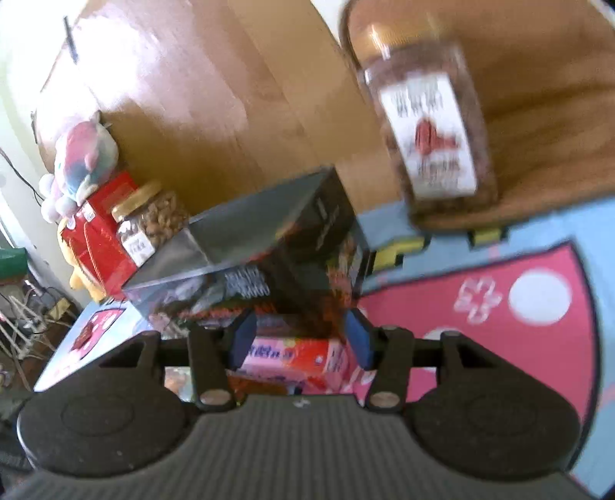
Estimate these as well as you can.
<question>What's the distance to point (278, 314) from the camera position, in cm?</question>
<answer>~16.8 centimeters</answer>
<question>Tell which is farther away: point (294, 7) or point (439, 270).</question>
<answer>Point (294, 7)</answer>
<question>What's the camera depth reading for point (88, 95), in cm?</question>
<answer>~37.3 centimeters</answer>
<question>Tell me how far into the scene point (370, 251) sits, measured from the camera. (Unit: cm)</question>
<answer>~24.7 centimeters</answer>
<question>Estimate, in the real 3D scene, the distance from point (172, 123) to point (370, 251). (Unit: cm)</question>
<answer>~34.6 centimeters</answer>
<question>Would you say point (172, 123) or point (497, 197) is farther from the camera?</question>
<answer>Point (172, 123)</answer>
